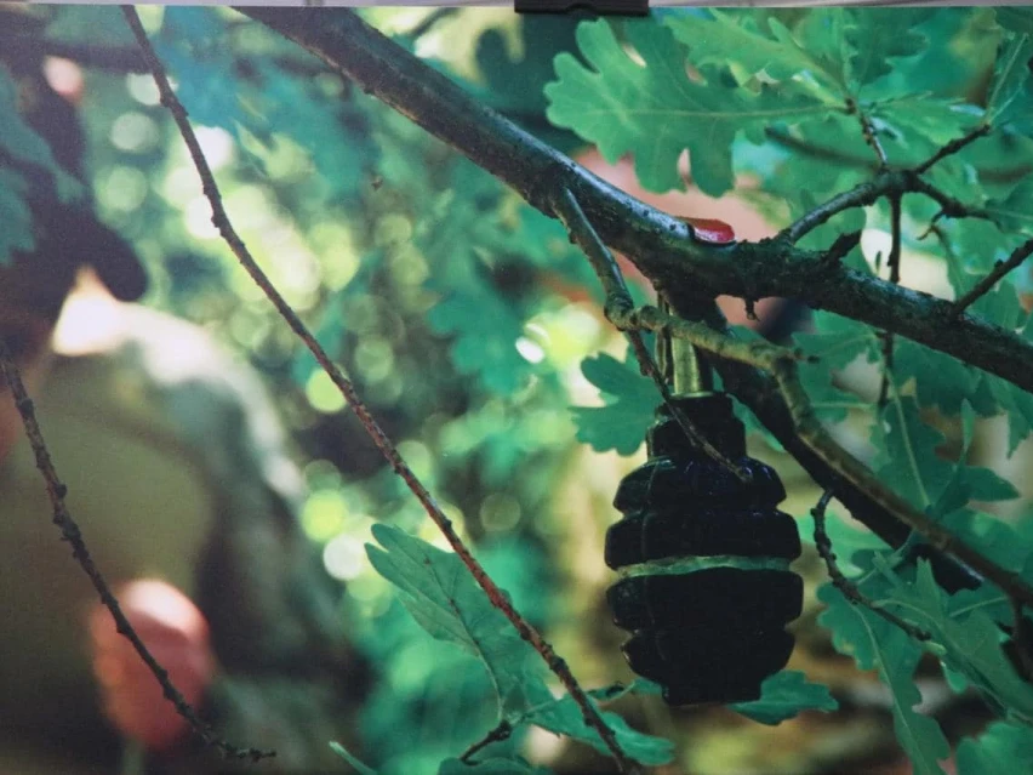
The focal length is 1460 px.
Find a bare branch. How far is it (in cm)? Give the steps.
Pixel: (621, 322)
Edges: (560, 195), (740, 479)
Apparent span = sqrt((740 - 560)^2 + (479 - 195)^2) = 336 px
Physical span: about 9.1 cm
Distance from the camera = focal length * physical span / apparent span = 1460 * 9.1 / 336 = 39.5 cm
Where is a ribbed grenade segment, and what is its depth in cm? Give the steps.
Pixel: (703, 563)
Edges: (691, 395), (713, 701)
Apparent span = sqrt((713 - 691)^2 + (701 - 395)^2) = 307 px
Physical span: about 8.7 cm
Distance from the camera = focal length * physical span / apparent span = 1460 * 8.7 / 307 = 41.4 cm
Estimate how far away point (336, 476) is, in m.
0.460
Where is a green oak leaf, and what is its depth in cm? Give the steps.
Pixel: (489, 640)
Edges: (372, 536), (666, 762)
Apparent span = sqrt((666 - 372)^2 + (762 - 536)^2) = 371 px
Physical span: about 11.2 cm
Distance from the camera = focal length * physical span / apparent span = 1460 * 11.2 / 371 = 44.1 cm
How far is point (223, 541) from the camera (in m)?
0.457
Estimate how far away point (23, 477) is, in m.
0.462
